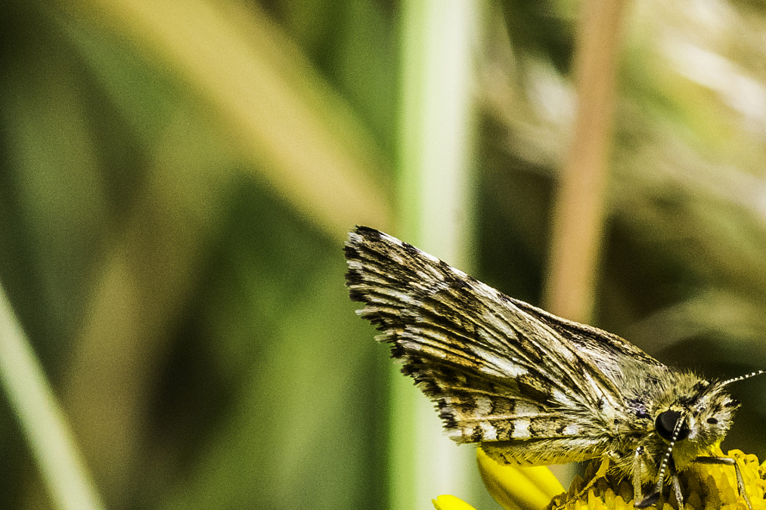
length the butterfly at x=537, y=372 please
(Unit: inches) 0.6in or so.
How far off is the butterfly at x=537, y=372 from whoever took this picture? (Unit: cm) It's about 5.8cm away.
